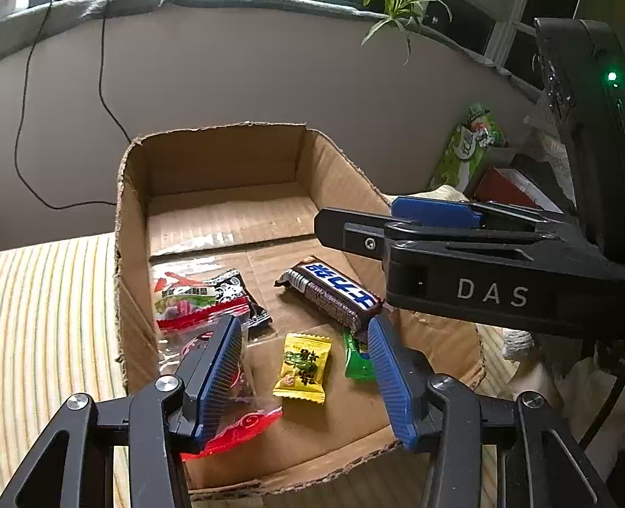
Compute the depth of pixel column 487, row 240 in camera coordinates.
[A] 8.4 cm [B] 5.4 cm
A
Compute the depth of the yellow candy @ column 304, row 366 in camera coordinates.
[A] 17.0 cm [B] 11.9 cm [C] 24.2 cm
A
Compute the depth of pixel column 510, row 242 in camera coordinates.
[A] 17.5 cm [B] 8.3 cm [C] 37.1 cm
B
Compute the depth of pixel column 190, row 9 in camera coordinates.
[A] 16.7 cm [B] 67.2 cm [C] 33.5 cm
C
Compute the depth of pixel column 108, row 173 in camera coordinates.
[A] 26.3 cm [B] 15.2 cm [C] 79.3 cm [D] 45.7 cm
D
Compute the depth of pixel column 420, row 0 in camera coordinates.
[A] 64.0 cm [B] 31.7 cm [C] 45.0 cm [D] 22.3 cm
B
